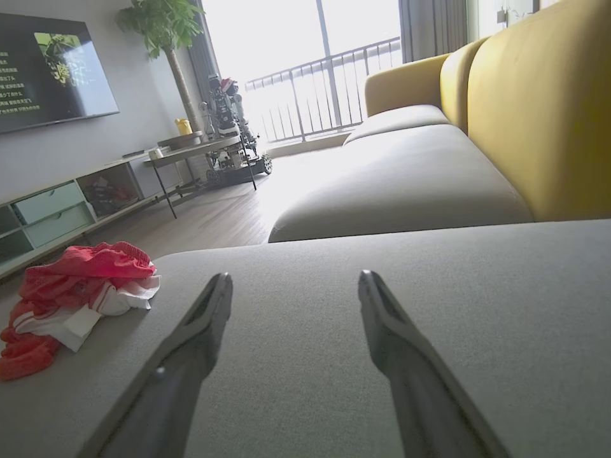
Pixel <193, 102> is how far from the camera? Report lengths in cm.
Seen from the camera, pixel <193, 102> lies at a depth of 329.1 cm.
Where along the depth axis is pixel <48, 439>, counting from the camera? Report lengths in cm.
Pixel <48, 439> is at a depth of 27.1 cm.
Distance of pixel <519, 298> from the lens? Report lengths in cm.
Relative to the camera, pixel <519, 298> sits at a depth of 29.7 cm.
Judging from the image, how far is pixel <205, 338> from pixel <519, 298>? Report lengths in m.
A string stretched from pixel <205, 338> to pixel <519, 298> would measure 0.315 m.
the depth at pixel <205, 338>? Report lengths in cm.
The range from the camera to pixel <205, 338> is 7.5 cm.
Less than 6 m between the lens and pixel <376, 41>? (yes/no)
Yes
